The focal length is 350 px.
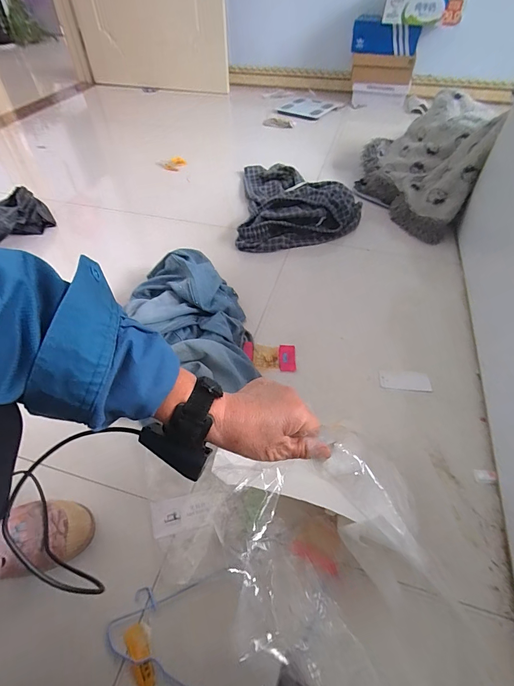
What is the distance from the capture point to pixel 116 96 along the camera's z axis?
6.240ft

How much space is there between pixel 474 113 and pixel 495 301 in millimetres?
604

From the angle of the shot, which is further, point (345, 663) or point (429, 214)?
point (429, 214)

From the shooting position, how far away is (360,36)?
5.700 ft

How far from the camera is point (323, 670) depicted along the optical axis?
0.951ft

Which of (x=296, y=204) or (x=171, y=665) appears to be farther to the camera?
(x=296, y=204)

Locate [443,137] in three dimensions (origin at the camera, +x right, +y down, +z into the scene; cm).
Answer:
(58.4, -64.3, 108.5)

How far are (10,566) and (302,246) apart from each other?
0.920 metres

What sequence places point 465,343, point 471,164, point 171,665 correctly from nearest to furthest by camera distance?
1. point 171,665
2. point 465,343
3. point 471,164

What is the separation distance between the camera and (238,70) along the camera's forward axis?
199.6 centimetres

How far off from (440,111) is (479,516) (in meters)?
1.250

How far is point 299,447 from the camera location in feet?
1.080

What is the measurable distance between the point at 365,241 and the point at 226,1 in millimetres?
1948

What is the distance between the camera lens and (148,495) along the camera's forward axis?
554 millimetres

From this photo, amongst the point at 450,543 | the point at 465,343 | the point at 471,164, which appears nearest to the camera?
the point at 450,543

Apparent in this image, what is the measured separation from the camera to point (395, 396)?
0.672 m

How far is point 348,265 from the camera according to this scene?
3.127ft

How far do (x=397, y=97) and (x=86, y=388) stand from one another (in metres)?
2.232

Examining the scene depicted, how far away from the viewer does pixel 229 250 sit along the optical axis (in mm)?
983

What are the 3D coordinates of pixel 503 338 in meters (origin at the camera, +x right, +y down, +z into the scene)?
(0.665, -0.012, 0.932)

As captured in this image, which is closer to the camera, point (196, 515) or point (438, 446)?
point (196, 515)

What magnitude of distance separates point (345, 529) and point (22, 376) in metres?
0.360

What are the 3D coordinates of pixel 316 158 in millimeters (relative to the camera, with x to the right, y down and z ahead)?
(296, -911, 1709)
